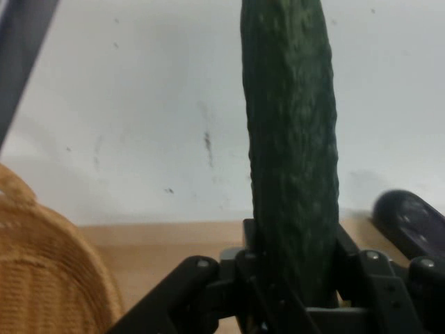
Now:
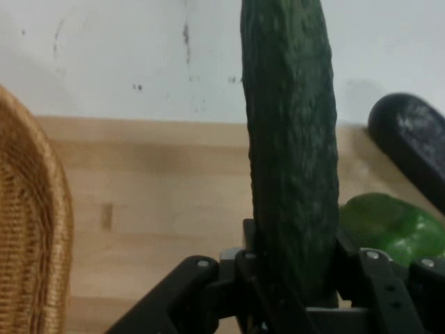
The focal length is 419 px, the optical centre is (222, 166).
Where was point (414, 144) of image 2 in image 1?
[413, 235]
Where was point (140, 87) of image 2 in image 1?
[170, 190]
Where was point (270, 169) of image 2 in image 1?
moved
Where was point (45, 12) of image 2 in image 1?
[85, 131]
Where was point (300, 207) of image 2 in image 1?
moved
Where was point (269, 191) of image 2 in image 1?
moved
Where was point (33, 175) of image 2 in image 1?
[86, 281]
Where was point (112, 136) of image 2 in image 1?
[151, 238]
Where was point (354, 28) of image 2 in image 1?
[351, 126]
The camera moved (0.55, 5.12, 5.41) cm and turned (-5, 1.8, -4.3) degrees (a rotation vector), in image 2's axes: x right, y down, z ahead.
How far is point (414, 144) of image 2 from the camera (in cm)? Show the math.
Match in image 1: (413, 235)
Lens distortion: small
Corrected for the turn = (413, 235) rotated by (5, -1.8, 4.3) degrees = (391, 210)
Shift in y = 210 − 144 = 66 px
Pixels from centre = 210 − 166 = 44 px
Depth = (focal length × move down − pixels from centre × move ahead) ÷ shift = (419 × 5.12 − 44 × 5.41) ÷ 66 = (2145.28 − 238.04) ÷ 66 = 1907.24 ÷ 66 = 28.9 cm
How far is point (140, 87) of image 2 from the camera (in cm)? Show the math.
Match in image 1: (170, 190)
Lens distortion: small
Corrected for the turn = (170, 190) rotated by (5, -1.8, 4.3) degrees = (156, 149)
Shift in y = 149 − 87 = 62 px
Pixels from centre = 149 − 166 = -17 px
Depth = (focal length × move down − pixels from centre × move ahead) ÷ shift = (419 × 5.12 − (-17) × 5.41) ÷ 62 = (2145.28 − (-91.97)) ÷ 62 = 2237.25 ÷ 62 = 36.1 cm
